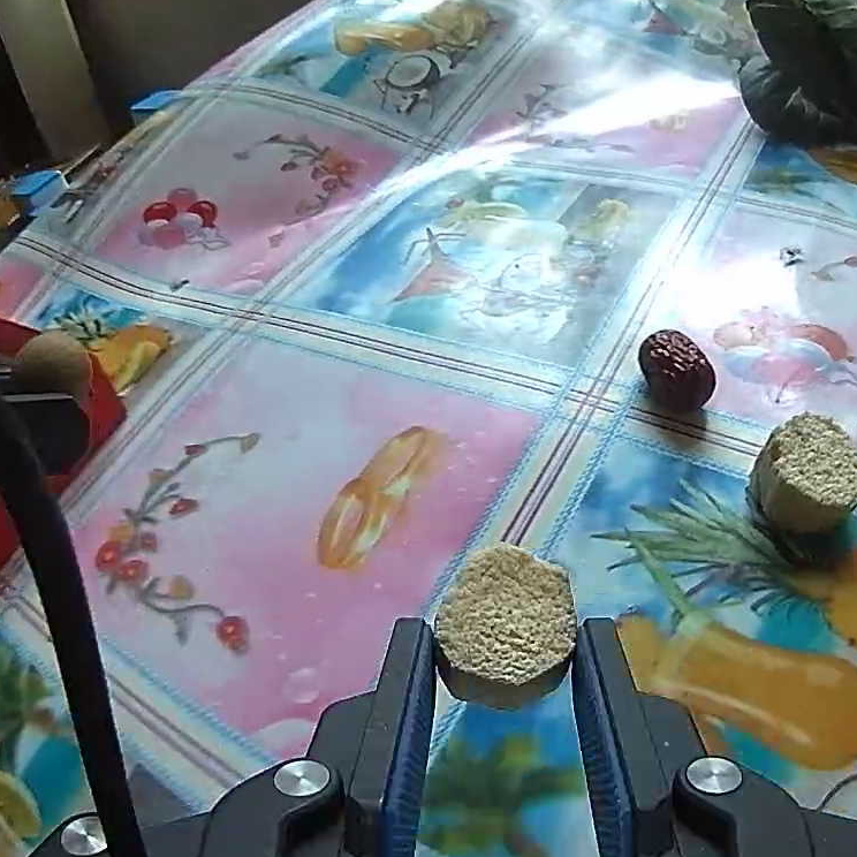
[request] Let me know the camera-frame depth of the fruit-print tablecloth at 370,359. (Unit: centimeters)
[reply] Close to 24.7 cm.
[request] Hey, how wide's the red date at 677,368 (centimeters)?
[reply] Close to 2.1 cm.
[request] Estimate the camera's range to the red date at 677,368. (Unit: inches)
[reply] It's about 7.9 in away.
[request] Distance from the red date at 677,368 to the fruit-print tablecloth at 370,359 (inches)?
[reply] About 4.2 in apart.
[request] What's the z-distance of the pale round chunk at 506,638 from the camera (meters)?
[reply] About 0.116 m.
